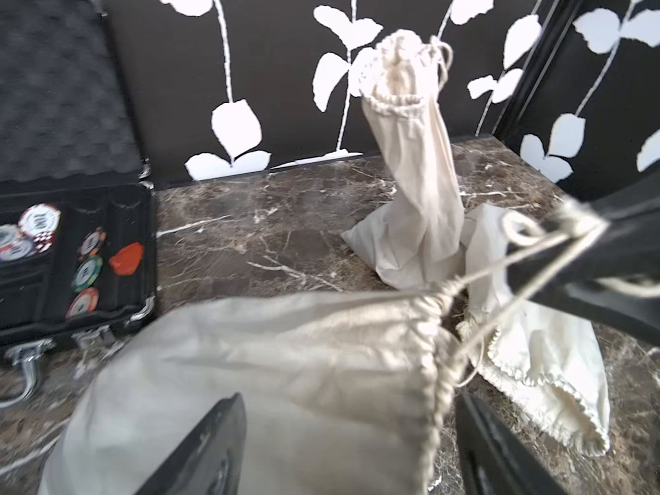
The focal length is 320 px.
How far the fingers are from the cloth at (406, 239)?
Answer:
27.6cm
